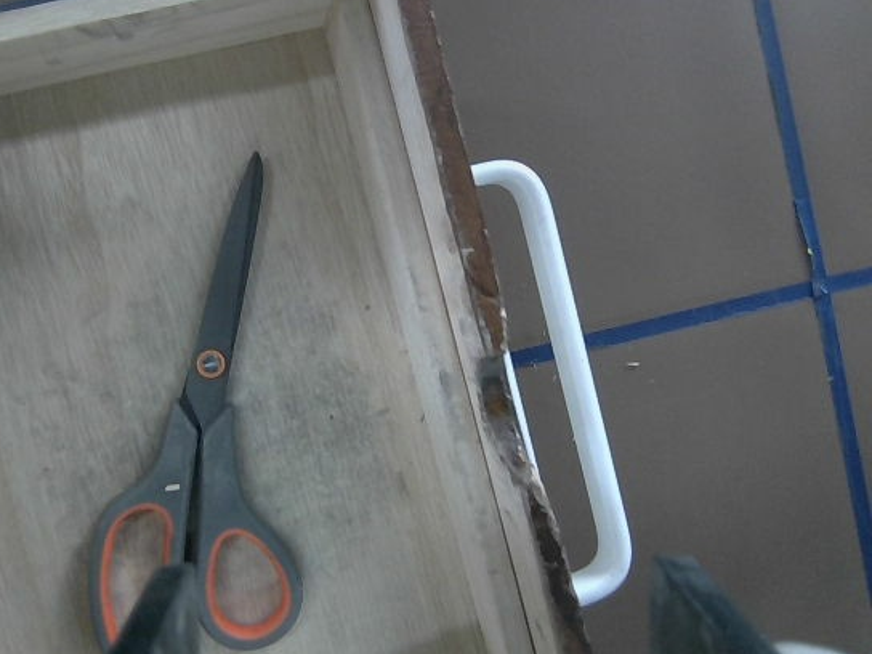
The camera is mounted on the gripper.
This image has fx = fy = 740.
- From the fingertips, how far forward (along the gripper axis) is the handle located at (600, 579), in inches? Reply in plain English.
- The handle located at (600, 579) lies ahead of the gripper tips, along the gripper axis, by 4.2 in.
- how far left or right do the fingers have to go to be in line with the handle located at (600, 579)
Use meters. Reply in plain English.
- To line the gripper up with the handle located at (600, 579), it needs to move 0.074 m to the right.
